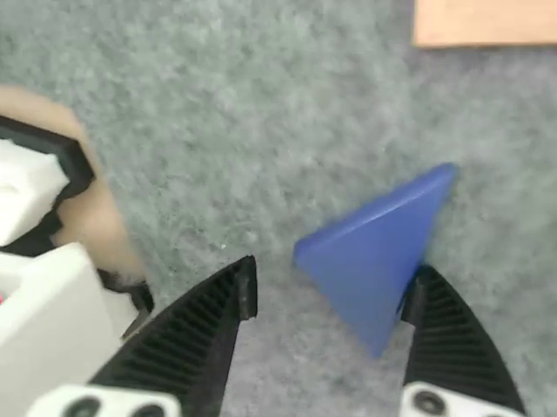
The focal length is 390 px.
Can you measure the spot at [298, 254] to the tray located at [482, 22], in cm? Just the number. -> 7.2
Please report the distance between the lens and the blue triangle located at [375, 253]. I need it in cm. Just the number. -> 11.2
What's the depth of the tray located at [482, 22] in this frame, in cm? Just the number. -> 7.9
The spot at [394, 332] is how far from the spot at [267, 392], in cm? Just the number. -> 5.7
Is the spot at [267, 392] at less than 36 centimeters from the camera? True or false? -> true
